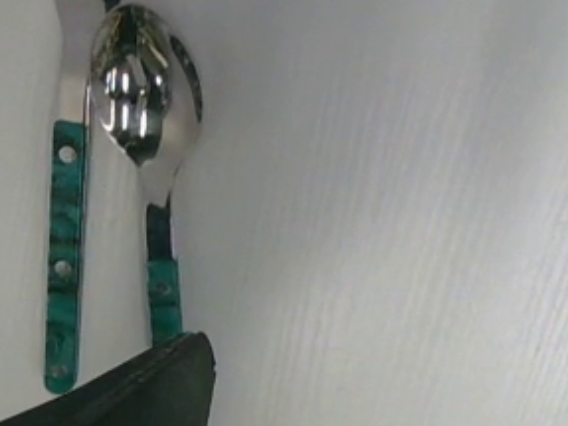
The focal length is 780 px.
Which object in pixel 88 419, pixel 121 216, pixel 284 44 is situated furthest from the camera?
pixel 121 216

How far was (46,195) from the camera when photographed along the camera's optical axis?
0.329 m

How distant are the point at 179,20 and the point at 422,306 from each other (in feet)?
0.495

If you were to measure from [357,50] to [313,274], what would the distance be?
9.4 cm

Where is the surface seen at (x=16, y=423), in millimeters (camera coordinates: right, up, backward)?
(-34, -27, -106)

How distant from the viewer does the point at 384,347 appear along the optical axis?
1.097 ft

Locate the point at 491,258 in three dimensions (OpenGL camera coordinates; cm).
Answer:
(8.9, -1.9, -32.1)

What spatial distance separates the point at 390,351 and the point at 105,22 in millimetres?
172

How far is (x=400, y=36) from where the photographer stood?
0.304 m

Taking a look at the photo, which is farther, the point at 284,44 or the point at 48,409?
the point at 284,44

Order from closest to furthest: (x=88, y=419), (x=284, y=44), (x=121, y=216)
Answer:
1. (x=88, y=419)
2. (x=284, y=44)
3. (x=121, y=216)

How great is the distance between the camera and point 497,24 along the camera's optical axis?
300 millimetres

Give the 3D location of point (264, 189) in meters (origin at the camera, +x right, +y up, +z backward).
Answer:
(-0.007, 0.009, -0.322)

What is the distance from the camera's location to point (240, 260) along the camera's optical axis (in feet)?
1.082

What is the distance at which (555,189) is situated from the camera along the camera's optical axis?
31.2 centimetres

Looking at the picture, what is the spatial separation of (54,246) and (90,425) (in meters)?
0.229

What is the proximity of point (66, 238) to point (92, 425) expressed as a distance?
22.6 centimetres

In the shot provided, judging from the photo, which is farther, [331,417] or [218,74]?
[331,417]

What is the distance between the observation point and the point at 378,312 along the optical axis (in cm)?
33.1

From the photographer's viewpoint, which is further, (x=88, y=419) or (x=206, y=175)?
(x=206, y=175)

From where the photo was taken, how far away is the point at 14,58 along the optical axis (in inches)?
12.49

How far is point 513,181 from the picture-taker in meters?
0.313

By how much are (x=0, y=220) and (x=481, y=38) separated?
8.07 inches
